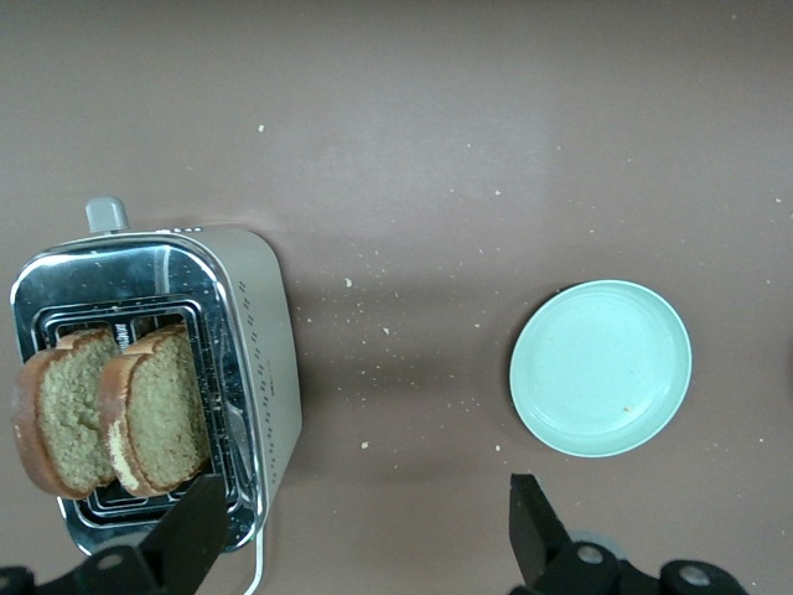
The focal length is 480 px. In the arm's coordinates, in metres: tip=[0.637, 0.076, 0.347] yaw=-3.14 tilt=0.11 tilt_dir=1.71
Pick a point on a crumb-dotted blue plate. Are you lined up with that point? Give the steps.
Crumb-dotted blue plate: at (601, 358)
Going straight down, the gripper lands at: (385, 294)
Offset right in the picture ≈ 0.236 m
Offset up in the picture ≈ -0.077 m
Picture right, in the arm's axes = (cos(yaw), sin(yaw)) = (cos(-3.14), sin(-3.14)) = (-1.000, -0.002)
Picture up, in the arm's axes = (-sin(yaw), cos(yaw)) = (0.002, -1.000)
Move = offset right * picture right + offset up * picture up = 0.236 * (-1.000, -0.002) + (-0.077) * (0.002, -1.000) = (-0.236, 0.077) m
Goal = tip + move = (0.637, 0.076) + (-0.236, 0.077) = (0.401, 0.153) m
Distance to move = sqrt((-0.236)^2 + 0.077^2) = 0.248 m
Lined up (within 0.02 m)? 0.248 >= 0.02, so no
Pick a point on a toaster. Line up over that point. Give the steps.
Toaster: at (128, 282)
Going straight down, the gripper lands at: (385, 294)
Offset right in the picture ≈ -0.169 m
Offset up in the picture ≈ 0.047 m
Picture right, in the arm's axes = (cos(yaw), sin(yaw)) = (cos(-3.14), sin(-3.14)) = (-1.000, -0.002)
Picture up, in the arm's axes = (-sin(yaw), cos(yaw)) = (0.002, -1.000)
Move = offset right * picture right + offset up * picture up = -0.169 * (-1.000, -0.002) + 0.047 * (0.002, -1.000) = (0.169, -0.047) m
Goal = tip + move = (0.637, 0.076) + (0.169, -0.047) = (0.806, 0.029) m
Distance to move = sqrt(0.169^2 + (-0.047)^2) = 0.175 m
Lined up before the move (within 0.02 m)? 0.175 >= 0.02, so no
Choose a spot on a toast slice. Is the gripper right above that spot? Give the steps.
Toast slice: at (65, 458)
Going straight down, the gripper lands at: (385, 294)
Offset right in the picture ≈ -0.202 m
Offset up in the picture ≈ -0.059 m
Picture right, in the arm's axes = (cos(yaw), sin(yaw)) = (cos(-3.14), sin(-3.14)) = (-1.000, -0.002)
Picture up, in the arm's axes = (-sin(yaw), cos(yaw)) = (0.002, -1.000)
Move = offset right * picture right + offset up * picture up = -0.202 * (-1.000, -0.002) + (-0.059) * (0.002, -1.000) = (0.202, 0.059) m
Goal = tip + move = (0.637, 0.076) + (0.202, 0.059) = (0.839, 0.135) m
Distance to move = sqrt(0.202^2 + 0.059^2) = 0.210 m
Lined up (within 0.02 m)? 0.210 >= 0.02, so no
